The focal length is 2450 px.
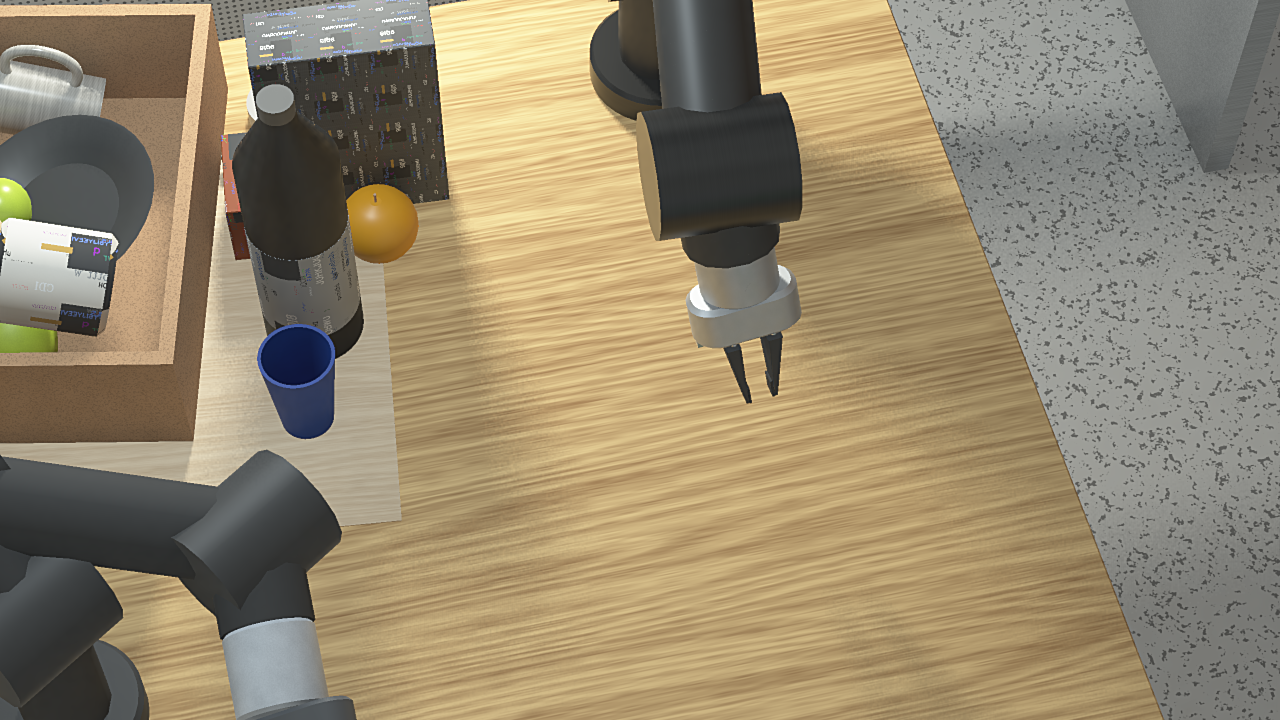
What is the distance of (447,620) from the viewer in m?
2.032

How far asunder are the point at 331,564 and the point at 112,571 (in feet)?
0.602

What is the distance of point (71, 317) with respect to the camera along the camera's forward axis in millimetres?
2045

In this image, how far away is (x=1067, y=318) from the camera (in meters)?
3.026

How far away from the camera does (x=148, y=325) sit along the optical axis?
86.26 inches

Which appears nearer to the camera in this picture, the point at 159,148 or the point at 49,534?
the point at 49,534

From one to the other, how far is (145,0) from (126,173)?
557 millimetres

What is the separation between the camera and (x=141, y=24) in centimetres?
225.3

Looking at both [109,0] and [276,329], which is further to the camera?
[109,0]

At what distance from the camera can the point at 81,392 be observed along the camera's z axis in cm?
205.9

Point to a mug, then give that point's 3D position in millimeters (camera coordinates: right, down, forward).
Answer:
(44, 89), at (-546, -248, 2243)

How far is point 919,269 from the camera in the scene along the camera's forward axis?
2.238m

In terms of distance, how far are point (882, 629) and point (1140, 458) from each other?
0.973 metres

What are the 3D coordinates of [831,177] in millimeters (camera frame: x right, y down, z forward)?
(180, -171, 2297)

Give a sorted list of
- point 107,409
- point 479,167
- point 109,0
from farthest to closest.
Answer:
point 109,0
point 479,167
point 107,409

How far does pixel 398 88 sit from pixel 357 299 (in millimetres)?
188

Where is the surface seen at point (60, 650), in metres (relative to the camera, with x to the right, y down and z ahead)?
(-0.427, 0.214, 1.801)

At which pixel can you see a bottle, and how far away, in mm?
(298, 222), 2003 mm

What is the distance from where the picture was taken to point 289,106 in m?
1.935
